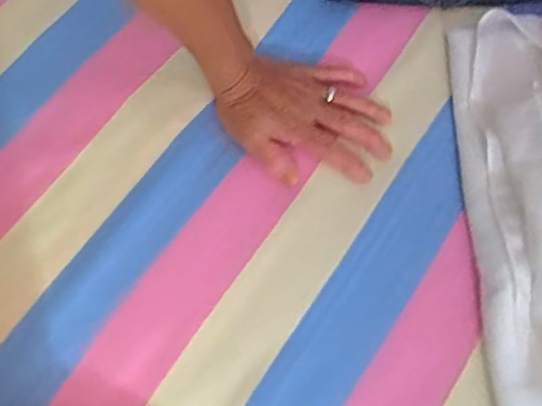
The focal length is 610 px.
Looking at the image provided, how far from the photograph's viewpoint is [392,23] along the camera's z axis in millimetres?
525

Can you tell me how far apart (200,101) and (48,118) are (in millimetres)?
136

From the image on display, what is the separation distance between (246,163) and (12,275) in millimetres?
203

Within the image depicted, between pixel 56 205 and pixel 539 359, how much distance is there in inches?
14.25

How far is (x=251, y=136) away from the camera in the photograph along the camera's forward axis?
1.654 feet

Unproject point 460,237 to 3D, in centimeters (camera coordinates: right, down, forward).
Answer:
(14.2, 2.4, 49.2)

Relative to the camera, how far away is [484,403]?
454mm

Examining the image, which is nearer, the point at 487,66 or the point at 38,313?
the point at 38,313

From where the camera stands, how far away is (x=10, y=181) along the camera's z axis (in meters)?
0.49

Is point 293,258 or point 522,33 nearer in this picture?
point 293,258

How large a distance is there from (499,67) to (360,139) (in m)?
0.13

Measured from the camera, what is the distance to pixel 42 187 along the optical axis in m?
0.49

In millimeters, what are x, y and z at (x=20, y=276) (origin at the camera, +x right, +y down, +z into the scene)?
(-190, 55, 452)

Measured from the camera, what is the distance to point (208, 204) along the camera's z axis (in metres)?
0.50

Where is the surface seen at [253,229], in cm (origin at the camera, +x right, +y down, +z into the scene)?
(-1.5, 2.0, 48.8)

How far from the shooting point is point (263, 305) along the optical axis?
18.53 inches

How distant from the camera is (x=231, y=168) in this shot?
504 millimetres

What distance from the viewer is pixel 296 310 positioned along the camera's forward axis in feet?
1.53

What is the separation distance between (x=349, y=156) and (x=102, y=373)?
0.826ft

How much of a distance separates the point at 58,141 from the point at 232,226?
165 mm
